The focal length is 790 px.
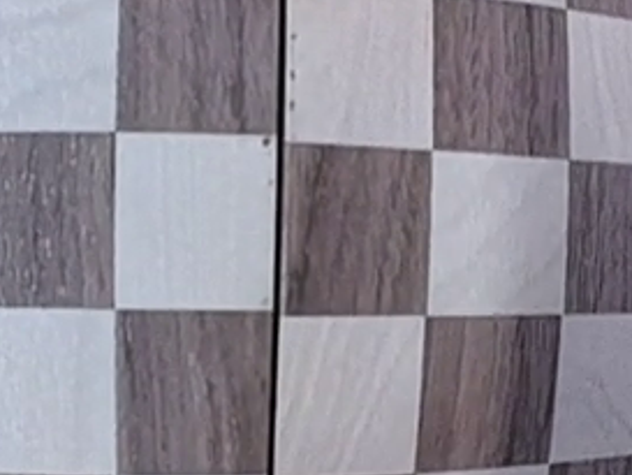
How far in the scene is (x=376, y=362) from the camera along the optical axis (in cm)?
14.5

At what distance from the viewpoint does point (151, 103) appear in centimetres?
13.4

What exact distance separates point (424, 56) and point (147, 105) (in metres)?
0.05

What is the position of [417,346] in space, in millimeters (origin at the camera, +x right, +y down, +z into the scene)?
(19, 20, 147)

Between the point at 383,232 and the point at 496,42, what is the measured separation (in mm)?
44

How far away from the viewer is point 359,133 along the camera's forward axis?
143mm

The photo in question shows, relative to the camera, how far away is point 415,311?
5.76 inches

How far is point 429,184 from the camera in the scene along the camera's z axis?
146 millimetres

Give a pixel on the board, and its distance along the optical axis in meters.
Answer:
(498,225), 0.150 meters

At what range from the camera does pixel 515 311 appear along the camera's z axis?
151mm

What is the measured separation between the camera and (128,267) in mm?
134

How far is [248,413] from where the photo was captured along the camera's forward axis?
0.14 m

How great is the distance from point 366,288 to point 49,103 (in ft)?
0.21

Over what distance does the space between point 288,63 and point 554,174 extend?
57 millimetres

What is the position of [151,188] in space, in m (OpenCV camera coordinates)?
(-0.028, -0.008, 0.135)
